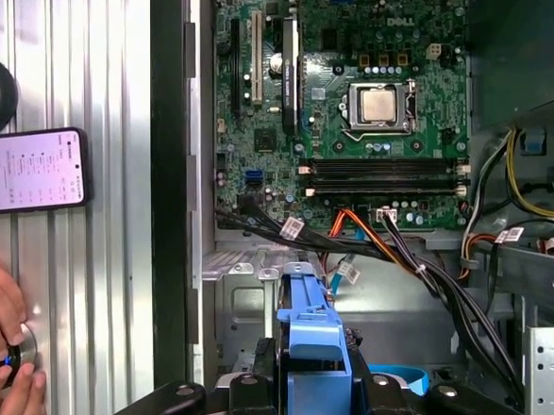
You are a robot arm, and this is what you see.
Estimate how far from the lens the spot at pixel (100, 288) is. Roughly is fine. 39 cm
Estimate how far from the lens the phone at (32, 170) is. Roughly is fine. 38 cm
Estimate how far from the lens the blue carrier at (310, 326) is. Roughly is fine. 13 cm
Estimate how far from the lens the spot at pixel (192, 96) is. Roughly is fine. 21 cm
